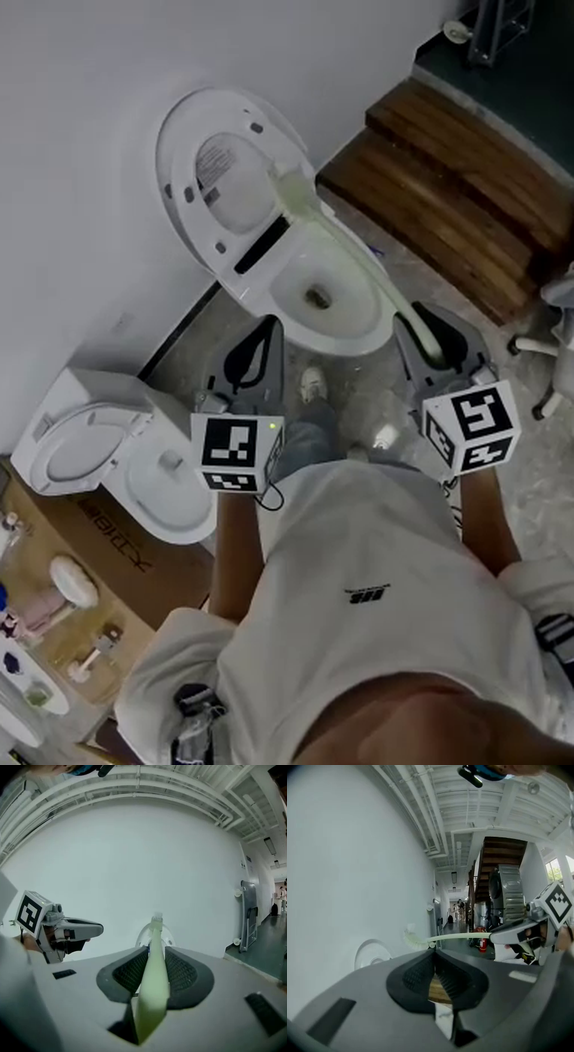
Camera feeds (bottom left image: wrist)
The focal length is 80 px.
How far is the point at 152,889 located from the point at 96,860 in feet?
2.02

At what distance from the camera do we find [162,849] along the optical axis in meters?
0.76

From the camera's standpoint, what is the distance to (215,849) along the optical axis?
2.641ft

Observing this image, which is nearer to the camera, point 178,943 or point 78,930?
point 78,930

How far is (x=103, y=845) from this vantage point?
72.1cm

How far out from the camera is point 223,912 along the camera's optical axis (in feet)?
2.83

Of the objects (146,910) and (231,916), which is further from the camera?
(231,916)

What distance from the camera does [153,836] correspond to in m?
0.74

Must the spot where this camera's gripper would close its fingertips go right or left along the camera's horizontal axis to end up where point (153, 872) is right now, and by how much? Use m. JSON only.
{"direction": "right", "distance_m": 0.085}

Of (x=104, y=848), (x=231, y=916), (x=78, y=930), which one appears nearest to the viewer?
(x=78, y=930)

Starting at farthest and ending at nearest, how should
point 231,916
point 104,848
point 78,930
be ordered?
point 231,916 → point 104,848 → point 78,930

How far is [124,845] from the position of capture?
2.409 feet

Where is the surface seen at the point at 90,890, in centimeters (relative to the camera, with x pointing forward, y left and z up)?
(73.6, 50.3, 16.5)

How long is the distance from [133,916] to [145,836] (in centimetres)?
83.3

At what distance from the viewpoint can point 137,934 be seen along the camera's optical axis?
0.78 meters

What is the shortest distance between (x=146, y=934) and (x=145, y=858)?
70.8 centimetres

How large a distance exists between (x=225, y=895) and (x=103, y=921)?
152.3 cm

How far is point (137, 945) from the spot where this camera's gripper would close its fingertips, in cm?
61.6

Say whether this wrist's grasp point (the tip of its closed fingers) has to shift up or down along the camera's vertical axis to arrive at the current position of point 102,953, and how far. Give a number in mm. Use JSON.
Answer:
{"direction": "down", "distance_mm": 386}

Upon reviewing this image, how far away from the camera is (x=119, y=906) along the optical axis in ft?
2.48

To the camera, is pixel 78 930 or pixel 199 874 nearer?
pixel 78 930

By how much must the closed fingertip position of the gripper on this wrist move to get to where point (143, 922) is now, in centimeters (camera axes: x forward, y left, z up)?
(66.9, 1.2, -8.1)

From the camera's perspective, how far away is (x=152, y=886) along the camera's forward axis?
768mm

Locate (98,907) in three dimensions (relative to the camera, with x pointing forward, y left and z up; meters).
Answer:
(0.747, 0.408, 0.006)

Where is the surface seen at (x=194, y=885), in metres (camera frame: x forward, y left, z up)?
(0.800, -0.544, 0.254)

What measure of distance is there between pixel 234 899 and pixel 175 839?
4.114 feet

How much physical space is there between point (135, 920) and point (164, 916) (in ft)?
0.89
